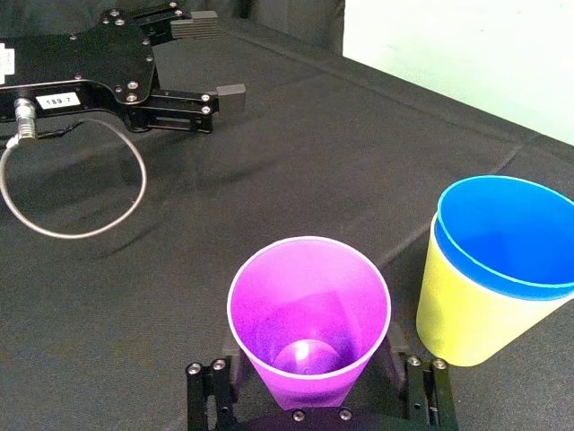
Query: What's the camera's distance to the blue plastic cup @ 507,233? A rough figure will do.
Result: 180 mm.
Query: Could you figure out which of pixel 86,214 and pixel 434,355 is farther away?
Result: Pixel 86,214.
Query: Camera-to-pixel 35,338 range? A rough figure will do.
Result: 220 mm.
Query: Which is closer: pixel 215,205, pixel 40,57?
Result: Pixel 40,57.
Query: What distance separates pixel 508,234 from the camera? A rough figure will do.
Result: 180 mm.
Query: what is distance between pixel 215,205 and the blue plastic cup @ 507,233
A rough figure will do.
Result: 214 mm.
